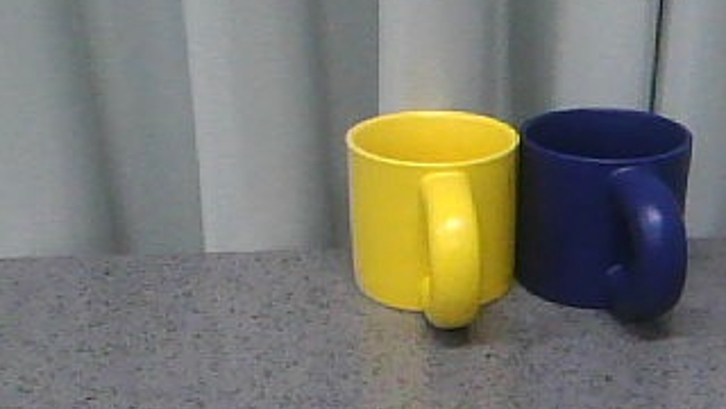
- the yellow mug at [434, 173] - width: 0.083 m
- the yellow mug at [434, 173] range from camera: 0.532 m
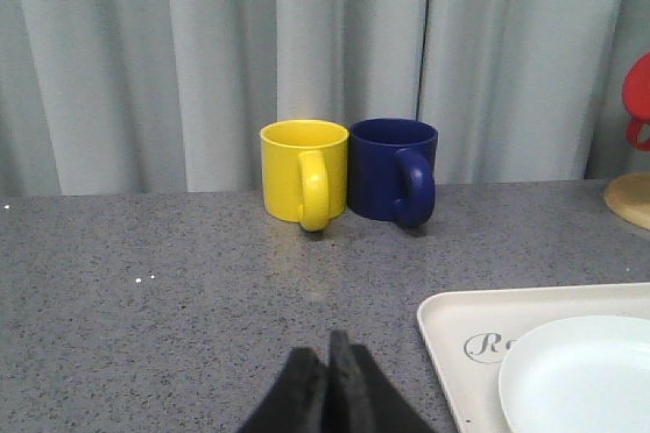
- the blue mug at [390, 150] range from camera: 0.538 m
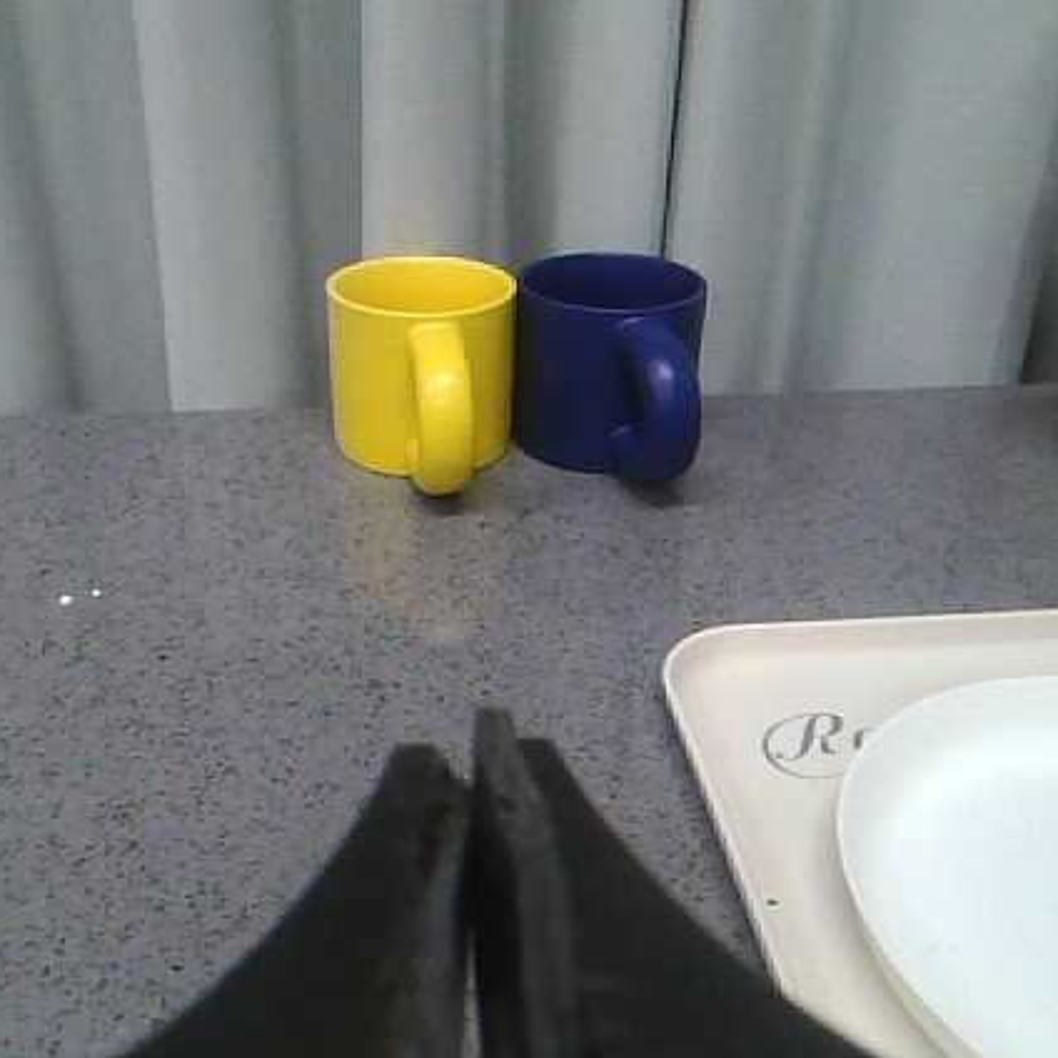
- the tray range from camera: 0.422 m
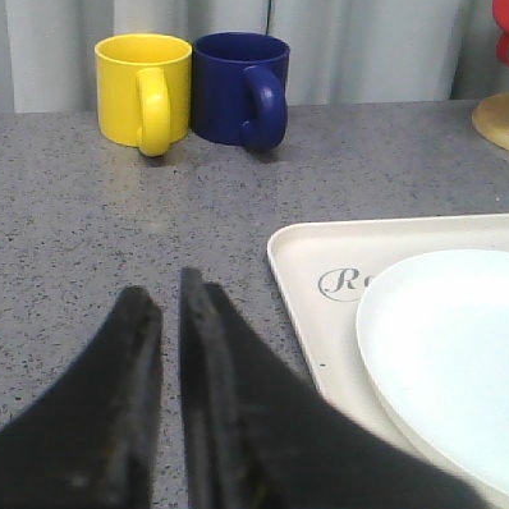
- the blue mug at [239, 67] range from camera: 0.536 m
